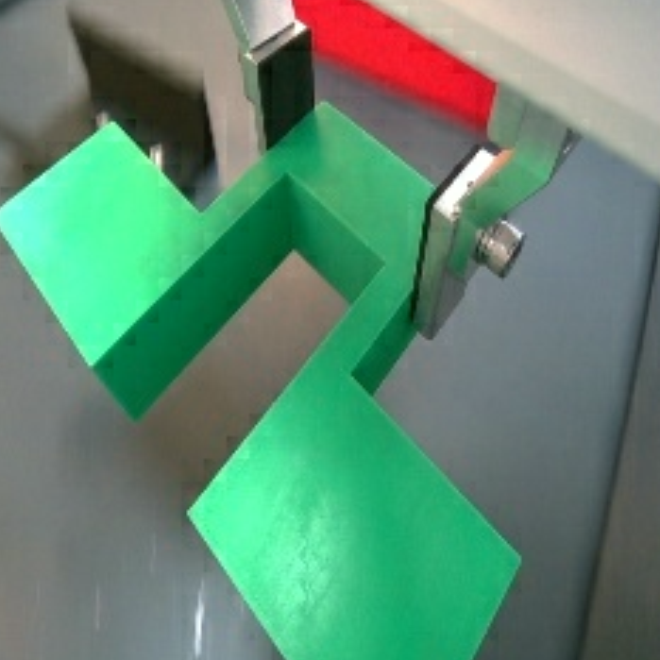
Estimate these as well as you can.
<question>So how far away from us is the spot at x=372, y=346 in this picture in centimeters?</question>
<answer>13.0 centimetres</answer>
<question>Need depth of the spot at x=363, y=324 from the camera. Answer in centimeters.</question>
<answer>13.0 centimetres</answer>
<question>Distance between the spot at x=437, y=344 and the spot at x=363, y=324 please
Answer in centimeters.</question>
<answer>12.4 centimetres</answer>
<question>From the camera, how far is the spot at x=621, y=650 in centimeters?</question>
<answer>16.6 centimetres</answer>
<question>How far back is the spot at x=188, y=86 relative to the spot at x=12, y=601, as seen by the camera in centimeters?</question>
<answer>8.3 centimetres</answer>
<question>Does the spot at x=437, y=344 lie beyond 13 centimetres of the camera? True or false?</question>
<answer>true</answer>
